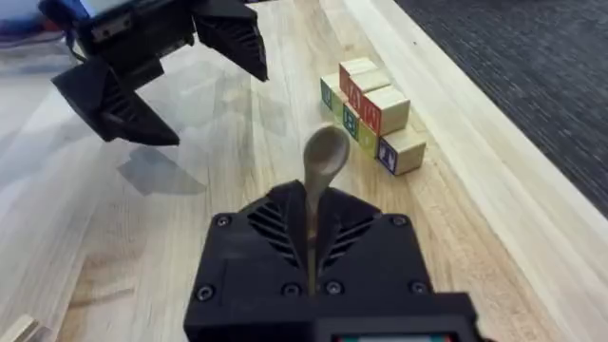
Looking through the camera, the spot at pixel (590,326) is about 21.4 cm away.
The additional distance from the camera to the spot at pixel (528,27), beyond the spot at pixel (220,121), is 210.5 cm.
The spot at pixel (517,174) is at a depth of 30.9 cm.
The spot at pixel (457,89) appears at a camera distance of 41.2 cm.
